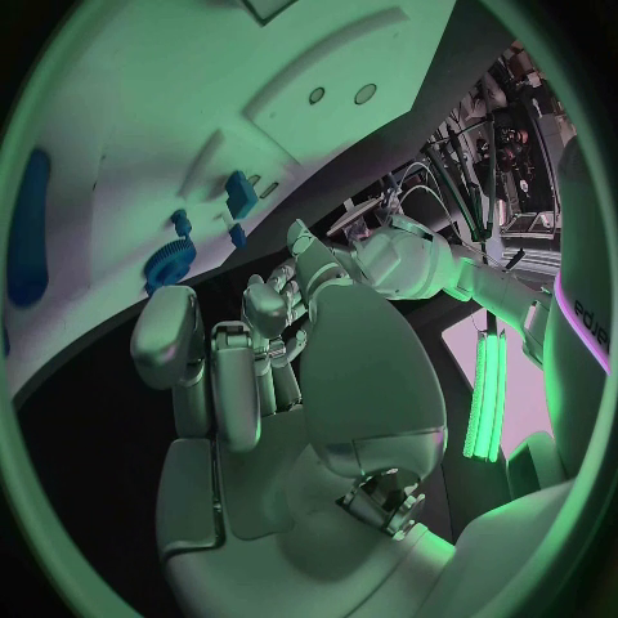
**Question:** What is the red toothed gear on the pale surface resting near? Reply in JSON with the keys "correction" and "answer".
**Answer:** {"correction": "The toothed gear is blue, not red.", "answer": "It is near some other small blue parts."}

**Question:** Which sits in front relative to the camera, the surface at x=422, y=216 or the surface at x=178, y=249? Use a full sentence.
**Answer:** In this photo, of the surface at x=422, y=216 and the surface at x=178, y=249, the one closer to the camera is the surface at x=178, y=249.

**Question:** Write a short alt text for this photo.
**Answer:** A wrist camera view of a robot hand near a pale surface with blue parts on it, all in greenish light.

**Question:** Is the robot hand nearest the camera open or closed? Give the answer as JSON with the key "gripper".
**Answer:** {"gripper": "open"}

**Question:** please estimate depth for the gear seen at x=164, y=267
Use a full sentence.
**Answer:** Measured from the camera, the gear seen at x=164, y=267 is 5.4 inches away.

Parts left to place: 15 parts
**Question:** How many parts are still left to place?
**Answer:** There are 15 parts left to place.

